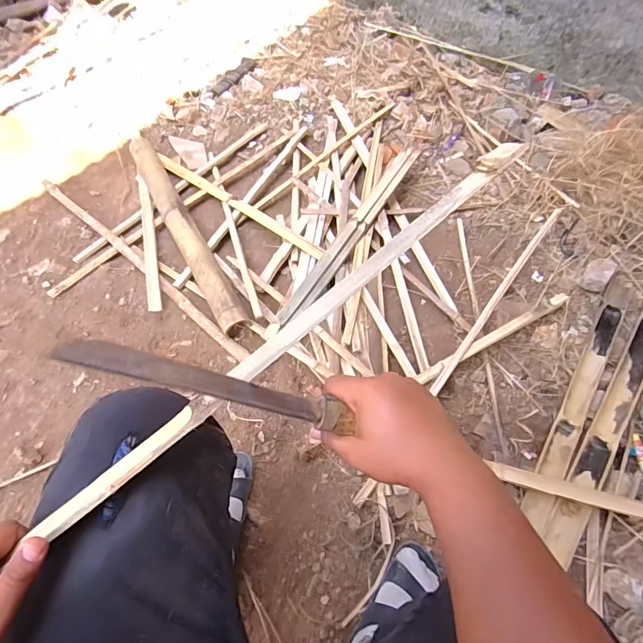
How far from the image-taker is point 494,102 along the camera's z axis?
1493 millimetres

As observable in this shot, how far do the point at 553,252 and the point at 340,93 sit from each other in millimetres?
939

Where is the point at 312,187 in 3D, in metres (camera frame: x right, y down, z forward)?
(-0.027, -0.404, 1.249)

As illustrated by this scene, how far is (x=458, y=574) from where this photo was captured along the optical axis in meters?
0.287

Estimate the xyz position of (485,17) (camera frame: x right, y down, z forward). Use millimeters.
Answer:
(674, -1253, 1713)

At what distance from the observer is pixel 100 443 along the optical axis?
0.387m

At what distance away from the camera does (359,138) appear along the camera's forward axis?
1.371 meters

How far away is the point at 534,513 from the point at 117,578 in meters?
0.724

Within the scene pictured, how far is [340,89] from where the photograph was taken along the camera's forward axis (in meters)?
1.550

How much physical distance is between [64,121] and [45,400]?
1112 mm

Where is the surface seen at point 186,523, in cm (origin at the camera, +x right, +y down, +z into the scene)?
(-12.6, 18.8, 38.7)

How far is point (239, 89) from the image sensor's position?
1533 mm

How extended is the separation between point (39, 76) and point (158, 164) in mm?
833

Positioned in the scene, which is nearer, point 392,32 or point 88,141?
point 88,141

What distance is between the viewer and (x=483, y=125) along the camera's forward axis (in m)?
1.431

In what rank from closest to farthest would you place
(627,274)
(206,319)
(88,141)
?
(206,319), (627,274), (88,141)

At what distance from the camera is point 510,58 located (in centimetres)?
173.0

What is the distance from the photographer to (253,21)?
186.1 cm

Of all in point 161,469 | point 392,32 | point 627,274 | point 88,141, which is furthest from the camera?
point 392,32

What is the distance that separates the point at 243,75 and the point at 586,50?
1301 millimetres

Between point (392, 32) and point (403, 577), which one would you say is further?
point (392, 32)

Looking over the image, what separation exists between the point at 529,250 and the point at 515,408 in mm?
421

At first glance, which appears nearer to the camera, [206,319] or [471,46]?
[206,319]
